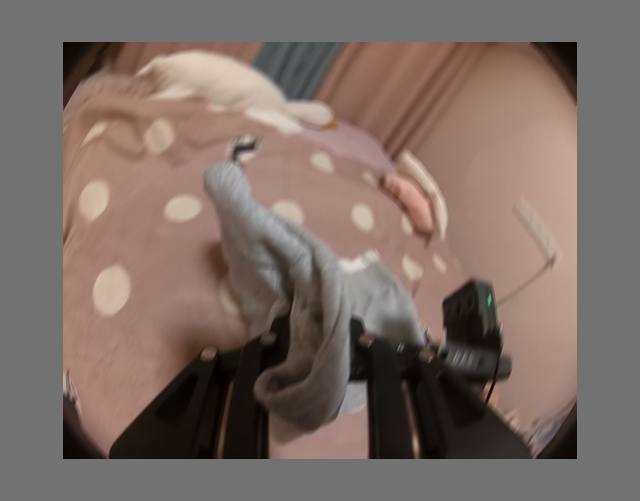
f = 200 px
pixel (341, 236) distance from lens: 0.428 m
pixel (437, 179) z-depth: 1.142 m
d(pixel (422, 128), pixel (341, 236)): 1.339 m
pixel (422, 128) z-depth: 1.123 m
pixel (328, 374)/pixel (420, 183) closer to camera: pixel (328, 374)
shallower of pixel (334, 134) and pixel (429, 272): pixel (429, 272)
